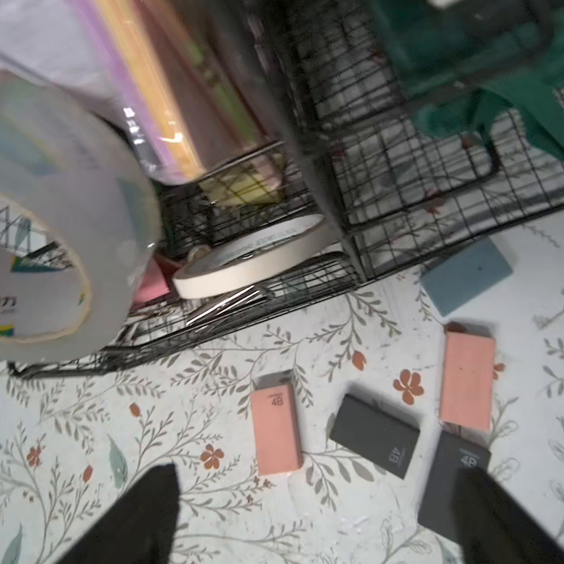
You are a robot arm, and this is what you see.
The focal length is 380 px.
Input: How far does the camera sit from the blue-grey block at (476, 267)?
Output: 21.1 cm
Input: Could you tell me how long the blue-grey block at (476, 267) is in the real world?
Output: 4.5 cm
